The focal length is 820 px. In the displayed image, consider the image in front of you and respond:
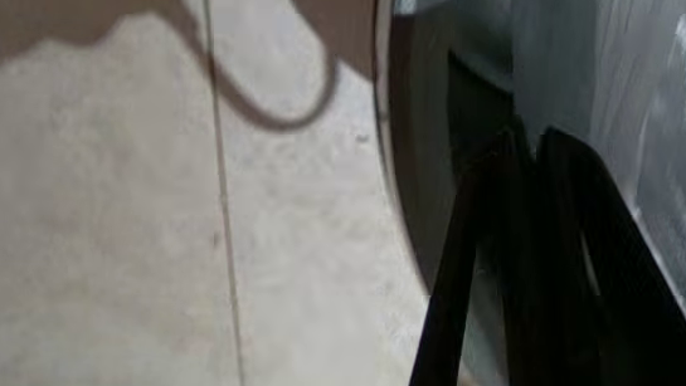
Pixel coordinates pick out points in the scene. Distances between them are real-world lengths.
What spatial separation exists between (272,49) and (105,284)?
0.553 feet

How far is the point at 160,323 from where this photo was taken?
1.665 ft

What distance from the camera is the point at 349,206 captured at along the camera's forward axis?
487 mm

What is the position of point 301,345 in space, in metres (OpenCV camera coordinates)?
(-0.026, 0.095, 0.520)

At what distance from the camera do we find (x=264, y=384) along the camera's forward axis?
0.529 meters

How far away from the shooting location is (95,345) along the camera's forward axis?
1.674 ft

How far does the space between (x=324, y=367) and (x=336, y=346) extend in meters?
0.017

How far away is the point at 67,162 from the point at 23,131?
2.7 centimetres

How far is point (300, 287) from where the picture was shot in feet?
1.656

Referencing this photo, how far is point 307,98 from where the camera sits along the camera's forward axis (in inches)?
18.16

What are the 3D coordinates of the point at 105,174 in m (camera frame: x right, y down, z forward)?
(-0.129, -0.010, 0.470)

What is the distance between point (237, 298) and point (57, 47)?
17.1 cm

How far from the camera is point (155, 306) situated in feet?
1.650

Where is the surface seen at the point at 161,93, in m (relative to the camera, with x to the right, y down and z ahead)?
(-0.096, -0.053, 0.456)

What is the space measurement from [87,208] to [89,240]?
2.0 centimetres

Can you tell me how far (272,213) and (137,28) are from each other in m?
0.124

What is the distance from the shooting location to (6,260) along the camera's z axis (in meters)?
0.486

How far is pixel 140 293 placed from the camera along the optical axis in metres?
0.499
